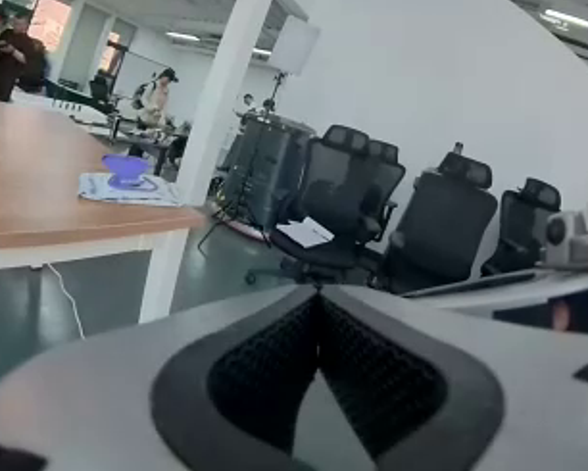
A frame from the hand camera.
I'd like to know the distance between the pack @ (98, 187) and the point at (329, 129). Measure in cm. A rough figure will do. 160
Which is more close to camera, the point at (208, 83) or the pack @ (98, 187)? pack @ (98, 187)
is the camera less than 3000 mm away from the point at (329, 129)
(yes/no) yes
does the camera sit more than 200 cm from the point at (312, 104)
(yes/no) yes
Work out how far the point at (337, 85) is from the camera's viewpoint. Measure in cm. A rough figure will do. 269
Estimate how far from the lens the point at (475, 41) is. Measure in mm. 2047
